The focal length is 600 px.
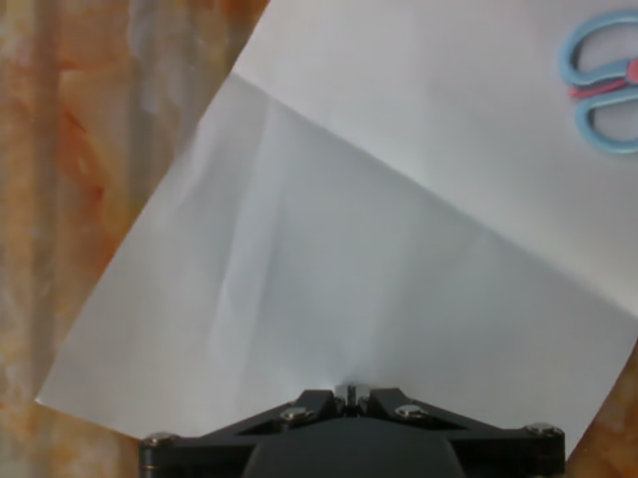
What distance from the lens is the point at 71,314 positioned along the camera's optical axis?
27.4cm

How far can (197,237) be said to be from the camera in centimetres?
26.5

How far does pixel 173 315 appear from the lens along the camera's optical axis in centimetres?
26.9

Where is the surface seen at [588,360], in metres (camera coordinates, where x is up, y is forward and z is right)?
(-0.054, 0.260, 0.119)

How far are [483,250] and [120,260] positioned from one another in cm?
15.8

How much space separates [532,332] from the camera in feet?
0.85

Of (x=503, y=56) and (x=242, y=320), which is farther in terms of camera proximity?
(x=242, y=320)

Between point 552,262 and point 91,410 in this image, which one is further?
point 91,410

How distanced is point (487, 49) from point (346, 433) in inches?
7.36

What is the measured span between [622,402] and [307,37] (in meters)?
0.21

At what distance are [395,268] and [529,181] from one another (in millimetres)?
69

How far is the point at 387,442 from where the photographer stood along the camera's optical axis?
108mm

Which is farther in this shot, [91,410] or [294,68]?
[91,410]

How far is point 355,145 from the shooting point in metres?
0.25

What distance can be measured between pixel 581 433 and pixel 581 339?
1.71 inches

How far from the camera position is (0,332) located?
0.910 ft

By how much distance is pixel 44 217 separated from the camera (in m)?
0.27

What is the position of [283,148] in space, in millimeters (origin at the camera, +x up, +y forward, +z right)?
(39, 257, -15)

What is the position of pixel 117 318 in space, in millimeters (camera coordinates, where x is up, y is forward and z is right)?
(-35, 272, -88)

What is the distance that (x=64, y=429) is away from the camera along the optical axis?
0.28m

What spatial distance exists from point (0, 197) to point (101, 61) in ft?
0.24
